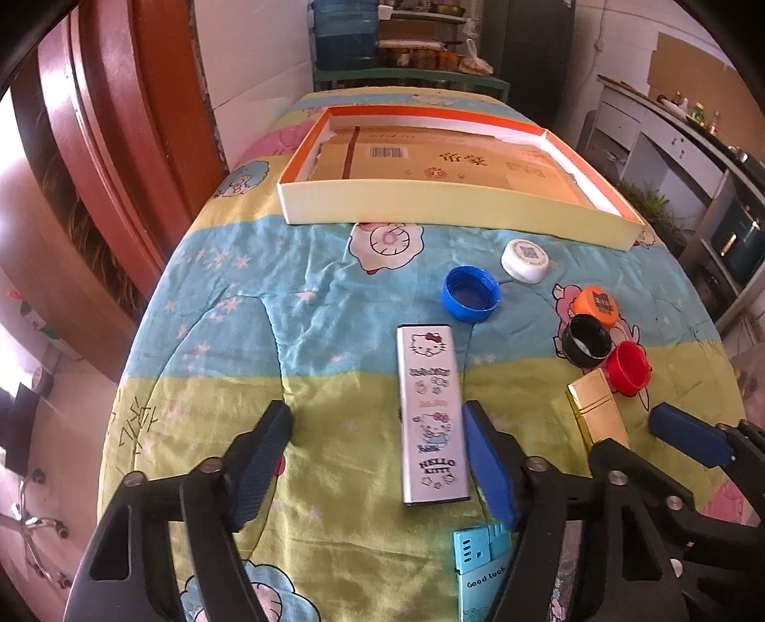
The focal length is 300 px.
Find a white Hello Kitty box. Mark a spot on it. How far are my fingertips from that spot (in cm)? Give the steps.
Where the fingertips would meet: at (376, 404), depth ≈ 13.1 cm
White Hello Kitty box: at (433, 416), depth ≈ 11.0 cm
Ahead = object depth − fingertip depth = 11.0 − 13.1 = -2.1 cm
Right of the fingertips ≈ 2.2 cm
Down from the fingertips ≈ 0.0 cm
Total distance = √(ahead² + right² + down²) = √((-2.1)² + 2.2² + 0.0²) = 3.0 cm
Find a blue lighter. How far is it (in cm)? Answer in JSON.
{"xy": [483, 570], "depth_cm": 7.5}
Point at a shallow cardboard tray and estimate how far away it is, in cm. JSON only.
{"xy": [431, 201], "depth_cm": 17.7}
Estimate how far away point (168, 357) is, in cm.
13.4
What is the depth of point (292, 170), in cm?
19.1
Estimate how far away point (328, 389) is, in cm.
12.6
